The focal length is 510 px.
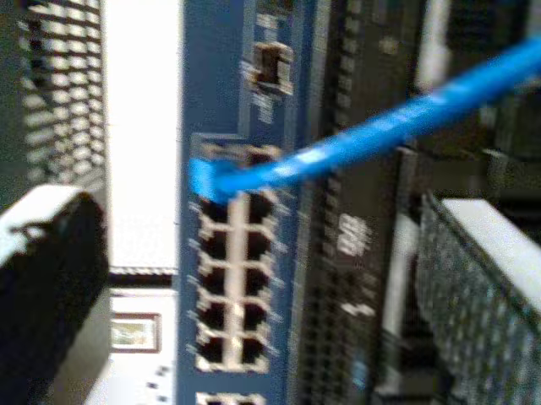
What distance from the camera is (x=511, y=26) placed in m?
0.151

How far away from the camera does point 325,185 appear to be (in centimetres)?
17.0

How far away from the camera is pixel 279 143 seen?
0.569 ft

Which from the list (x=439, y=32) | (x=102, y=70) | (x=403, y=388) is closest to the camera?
(x=439, y=32)

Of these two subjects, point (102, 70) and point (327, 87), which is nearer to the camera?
point (327, 87)

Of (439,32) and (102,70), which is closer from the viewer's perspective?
(439,32)

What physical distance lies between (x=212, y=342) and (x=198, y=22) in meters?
0.115

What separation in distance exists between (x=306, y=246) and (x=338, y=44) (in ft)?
0.222

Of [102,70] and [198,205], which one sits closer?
[198,205]

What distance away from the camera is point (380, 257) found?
0.176 meters

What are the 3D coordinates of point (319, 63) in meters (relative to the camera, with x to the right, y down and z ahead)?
(0.013, -0.042, 0.159)

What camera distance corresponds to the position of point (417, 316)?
7.07 inches

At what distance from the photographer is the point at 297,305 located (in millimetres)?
185

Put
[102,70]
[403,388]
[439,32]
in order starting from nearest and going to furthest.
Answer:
[439,32]
[403,388]
[102,70]

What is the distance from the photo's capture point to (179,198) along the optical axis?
0.587 feet

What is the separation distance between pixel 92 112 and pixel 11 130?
0.169 m

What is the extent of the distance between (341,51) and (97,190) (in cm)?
43.7

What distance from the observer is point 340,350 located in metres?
0.187

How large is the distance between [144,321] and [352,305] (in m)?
1.936

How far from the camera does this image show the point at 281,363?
19.7 cm

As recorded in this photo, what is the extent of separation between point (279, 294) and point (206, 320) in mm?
29

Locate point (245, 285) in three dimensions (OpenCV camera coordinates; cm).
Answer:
(-1.1, 3.1, 19.0)

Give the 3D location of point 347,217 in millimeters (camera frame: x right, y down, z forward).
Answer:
(24, 6, 172)
